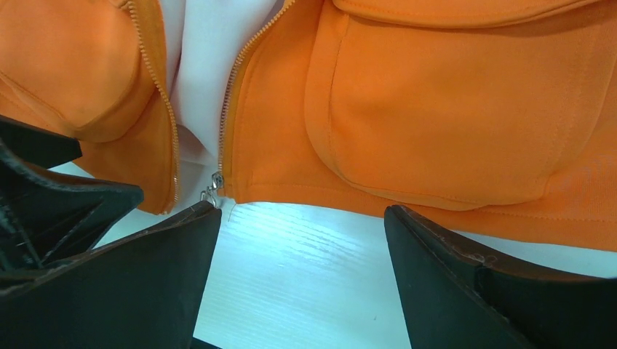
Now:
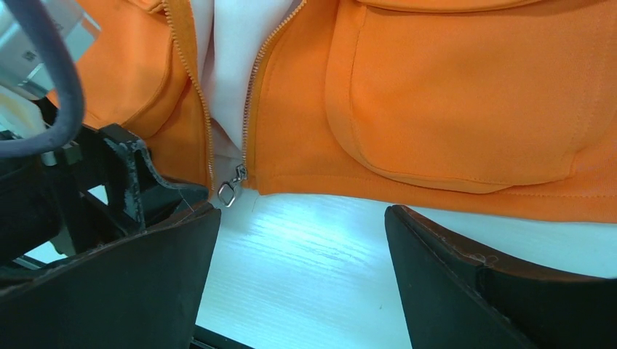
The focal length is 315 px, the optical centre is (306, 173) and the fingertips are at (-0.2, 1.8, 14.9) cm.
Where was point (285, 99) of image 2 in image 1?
[263, 108]
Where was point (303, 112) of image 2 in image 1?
[282, 122]
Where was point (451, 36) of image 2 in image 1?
[434, 51]
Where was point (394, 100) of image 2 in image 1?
[374, 114]
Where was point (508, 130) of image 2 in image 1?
[486, 149]
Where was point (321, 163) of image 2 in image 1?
[300, 173]
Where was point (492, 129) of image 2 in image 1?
[469, 147]
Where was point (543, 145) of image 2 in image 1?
[519, 167]
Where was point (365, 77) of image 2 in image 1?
[345, 89]
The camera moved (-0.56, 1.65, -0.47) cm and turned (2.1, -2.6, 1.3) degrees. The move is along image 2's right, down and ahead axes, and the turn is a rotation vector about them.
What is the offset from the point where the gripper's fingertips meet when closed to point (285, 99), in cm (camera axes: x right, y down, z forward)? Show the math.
Match in image 1: (263, 108)
Lens distortion: small
With the camera's turn undone = (263, 108) rotated by (-2.1, 2.6, -1.3) degrees = (276, 121)
Shift in y = 121 − 99 = 22 px
Pixels from centre = 121 − 173 = -52 px
Depth = (focal length × move down − pixels from centre × move ahead) ÷ shift = (315 × 1.65 − (-52) × (-0.47)) ÷ 22 = (519.75 − 24.44) ÷ 22 = 495.31 ÷ 22 = 22.5 cm
Right of the camera = (x − centre x) × depth ÷ focal length = (285 − 306) × 22.5 ÷ 315 = -1.5 cm
Down from the camera = (y − centre y) × depth ÷ focal length = (99 − 173) × 22.5 ÷ 315 = -5.3 cm
Offset = (right, down, depth) − fingertips = (-1.5, -5.3, 22.5) − (-0.2, 1.8, 14.9) = (-1.3, -7.1, 7.6) cm
Between the fingers? no
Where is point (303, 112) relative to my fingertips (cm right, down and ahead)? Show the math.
Match in image 1: (282, 122)
Lens distortion: small
With the camera's turn undone = (282, 122) rotated by (-2.1, 2.6, -1.3) degrees = (295, 134)
Shift in y = 134 − 112 = 22 px
Pixels from centre = 134 − 173 = -39 px
Depth = (focal length × move down − pixels from centre × move ahead) ÷ shift = (315 × 1.65 − (-39) × (-0.47)) ÷ 22 = (519.75 − 18.33) ÷ 22 = 501.42 ÷ 22 = 22.8 cm
Right of the camera = (x − centre x) × depth ÷ focal length = (303 − 306) × 22.8 ÷ 315 = -0.2 cm
Down from the camera = (y − centre y) × depth ÷ focal length = (112 − 173) × 22.8 ÷ 315 = -4.4 cm
Offset = (right, down, depth) − fingertips = (-0.2, -4.4, 22.8) − (-0.2, 1.8, 14.9) = (0.0, -6.2, 7.9) cm
Between the fingers? no
